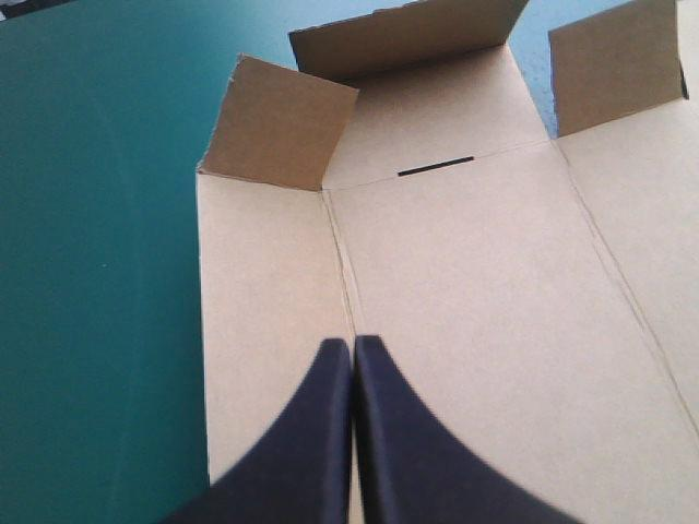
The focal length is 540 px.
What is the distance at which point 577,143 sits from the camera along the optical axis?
41.4cm

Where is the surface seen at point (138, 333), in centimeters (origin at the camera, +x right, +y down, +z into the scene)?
(-14.8, 7.1, 39.0)

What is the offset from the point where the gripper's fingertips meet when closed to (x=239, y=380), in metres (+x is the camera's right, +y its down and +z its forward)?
(-0.060, 0.050, 0.181)

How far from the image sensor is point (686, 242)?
0.36 meters

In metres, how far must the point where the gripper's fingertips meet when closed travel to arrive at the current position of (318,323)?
0.24

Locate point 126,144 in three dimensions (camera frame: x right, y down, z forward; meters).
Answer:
(-0.197, -0.082, 0.489)

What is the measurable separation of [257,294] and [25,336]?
0.641 ft

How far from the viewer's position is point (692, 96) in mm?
420

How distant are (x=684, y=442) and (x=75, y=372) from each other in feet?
1.26

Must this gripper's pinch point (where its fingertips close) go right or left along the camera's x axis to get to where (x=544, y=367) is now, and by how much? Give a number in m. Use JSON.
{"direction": "right", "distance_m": 0.121}

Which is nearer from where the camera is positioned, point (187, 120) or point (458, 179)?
point (458, 179)

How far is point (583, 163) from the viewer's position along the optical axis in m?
0.40

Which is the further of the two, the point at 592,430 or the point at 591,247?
the point at 591,247

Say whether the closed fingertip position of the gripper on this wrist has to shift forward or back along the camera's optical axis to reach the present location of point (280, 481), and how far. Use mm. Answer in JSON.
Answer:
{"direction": "back", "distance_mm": 53}

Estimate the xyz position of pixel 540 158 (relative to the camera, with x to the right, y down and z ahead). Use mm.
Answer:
(148, -58, 412)

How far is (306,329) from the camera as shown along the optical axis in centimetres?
34.6

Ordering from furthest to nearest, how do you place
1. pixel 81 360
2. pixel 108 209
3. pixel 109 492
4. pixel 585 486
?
pixel 108 209, pixel 81 360, pixel 109 492, pixel 585 486

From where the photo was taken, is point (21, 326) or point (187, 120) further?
point (187, 120)

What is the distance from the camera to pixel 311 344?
0.34 metres

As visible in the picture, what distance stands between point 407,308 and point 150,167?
0.26m

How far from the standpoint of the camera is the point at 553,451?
12.17 inches

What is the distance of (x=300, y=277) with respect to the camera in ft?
1.21

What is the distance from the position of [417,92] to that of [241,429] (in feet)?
1.02

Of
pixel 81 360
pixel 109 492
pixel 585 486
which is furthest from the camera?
pixel 81 360

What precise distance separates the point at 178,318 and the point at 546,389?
251 mm

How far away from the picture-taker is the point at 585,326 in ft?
1.12

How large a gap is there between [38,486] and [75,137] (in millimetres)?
301
